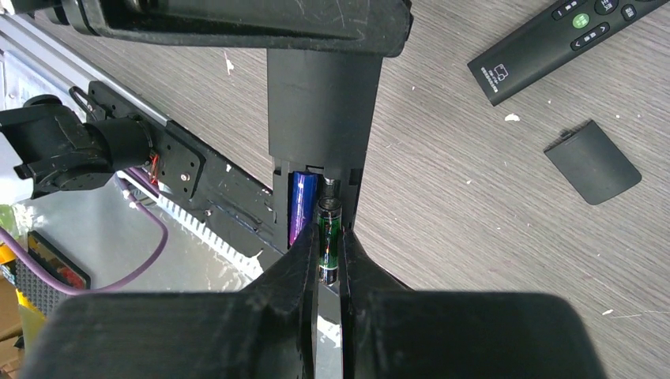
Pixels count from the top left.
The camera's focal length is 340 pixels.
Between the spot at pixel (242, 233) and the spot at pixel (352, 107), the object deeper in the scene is the spot at pixel (242, 233).
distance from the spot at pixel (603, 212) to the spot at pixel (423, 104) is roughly 16.5 centimetres
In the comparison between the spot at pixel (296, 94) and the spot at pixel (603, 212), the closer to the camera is the spot at pixel (296, 94).
